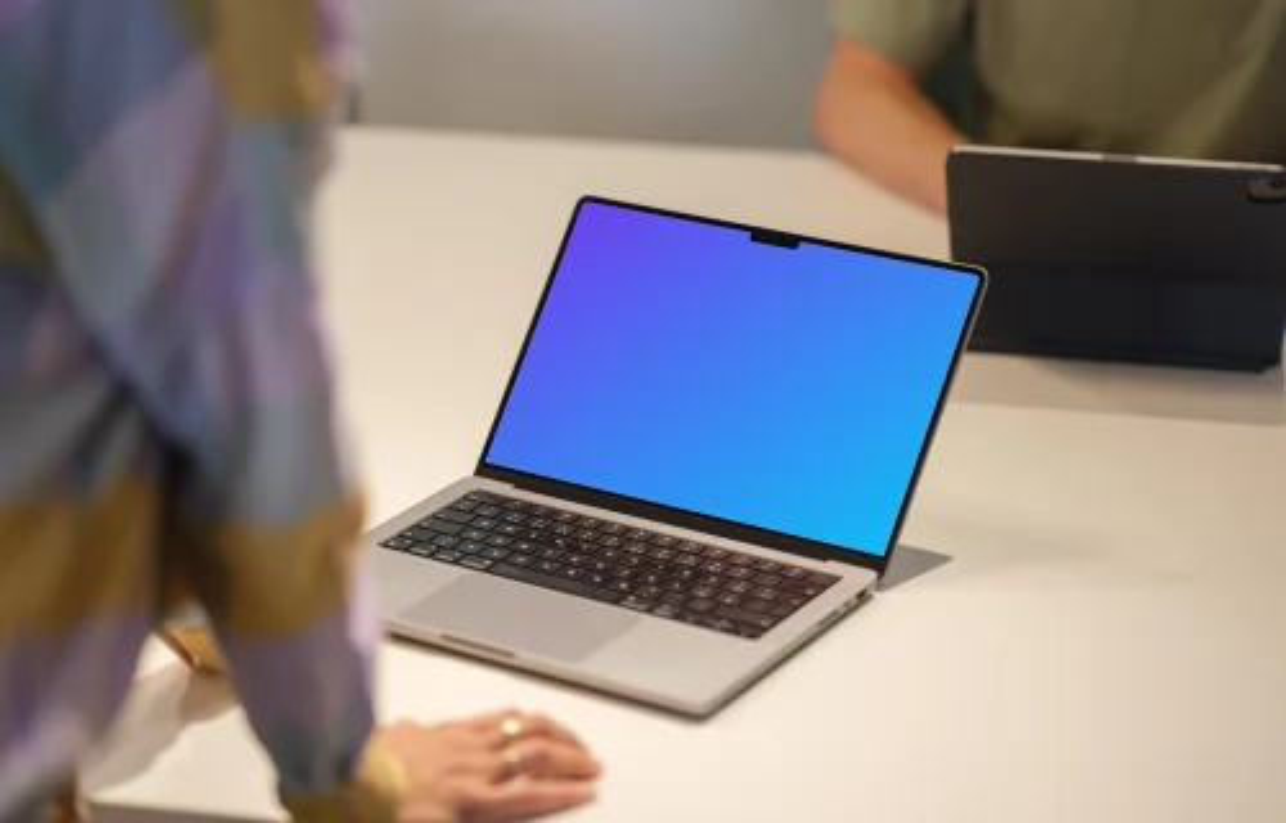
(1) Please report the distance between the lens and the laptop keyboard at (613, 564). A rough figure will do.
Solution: It's about 1.9 m away.
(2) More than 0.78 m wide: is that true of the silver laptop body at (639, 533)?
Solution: no
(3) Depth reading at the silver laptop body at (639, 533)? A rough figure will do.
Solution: Somewhere near 1.9 m.
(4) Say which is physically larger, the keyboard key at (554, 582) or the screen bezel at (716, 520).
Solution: The screen bezel, at its longest.
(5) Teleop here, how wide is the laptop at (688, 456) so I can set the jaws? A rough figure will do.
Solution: It measures about 0.3 m.
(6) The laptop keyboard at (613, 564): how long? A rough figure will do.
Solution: I'd guess 0.3 m.
